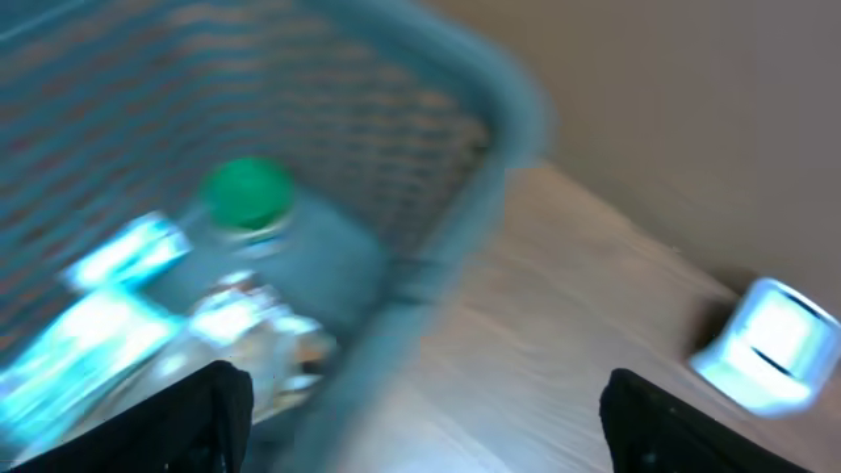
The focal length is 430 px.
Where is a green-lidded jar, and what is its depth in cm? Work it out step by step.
Pixel: (250, 185)
Endpoints: (217, 224), (294, 185)
Apparent size = √((294 - 217)² + (224 - 185)²) = 86 px
Physical size ≈ 7.4 cm
Distance = focal length · physical size / apparent size = 430 · 7.4 / 86 = 37.0 cm
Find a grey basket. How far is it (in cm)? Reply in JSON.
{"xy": [159, 87], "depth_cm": 33.6}
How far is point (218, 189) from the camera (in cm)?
37.1
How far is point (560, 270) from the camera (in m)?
0.544
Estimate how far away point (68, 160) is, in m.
0.305
